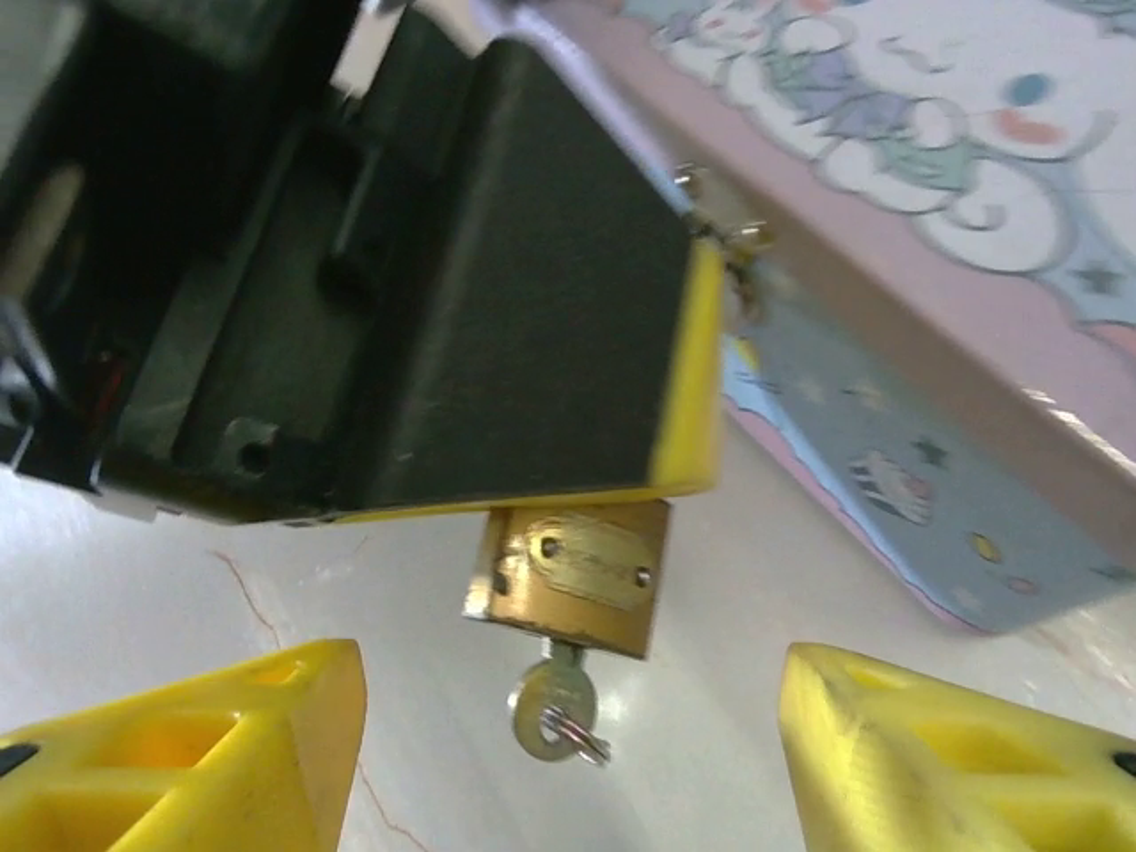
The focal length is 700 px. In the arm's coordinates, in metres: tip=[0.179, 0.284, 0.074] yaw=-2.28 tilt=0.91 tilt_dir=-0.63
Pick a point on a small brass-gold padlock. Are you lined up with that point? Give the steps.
Small brass-gold padlock: pixel (572, 575)
Spot straight below the gripper: (580, 682)
Gap right in the picture ≈ 0.000 m
Gap up in the picture ≈ 0.014 m
Picture right, in the arm's axes = (cos(yaw), sin(yaw)) = (cos(-2.28), sin(-2.28)) = (-0.651, -0.759)
Picture up, in the arm's axes = (-sin(yaw), cos(yaw)) = (0.759, -0.651)
Move = gap right × picture right + gap up × picture up = 0.000 × (-0.651, -0.759) + 0.014 × (0.759, -0.651) = (0.011, -0.009) m
Goal = tip + move = (0.179, 0.284) + (0.011, -0.009) = (0.190, 0.275) m
Length of the move = √(0.011² + (-0.009)²) = 0.014 m
Lined up (within 0.02 m)? 0.014 < 0.02, so yes
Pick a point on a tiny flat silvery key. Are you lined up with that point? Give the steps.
Tiny flat silvery key: pixel (554, 716)
Spot straight below the gripper: (580, 682)
Gap right in the picture ≈ -0.004 m
Gap up in the picture ≈ -0.005 m
Picture right, in the arm's axes = (cos(yaw), sin(yaw)) = (cos(-2.28), sin(-2.28)) = (-0.651, -0.759)
Picture up, in the arm's axes = (-sin(yaw), cos(yaw)) = (0.759, -0.651)
Move = gap right × picture right + gap up × picture up = -0.004 × (-0.651, -0.759) + (-0.005) × (0.759, -0.651) = (-0.001, 0.006) m
Goal = tip + move = (0.179, 0.284) + (-0.001, 0.006) = (0.178, 0.290) m
Length of the move = √((-0.001)² + 0.006²) = 0.006 m
Lined up (within 0.02 m)? 0.006 < 0.02, so yes
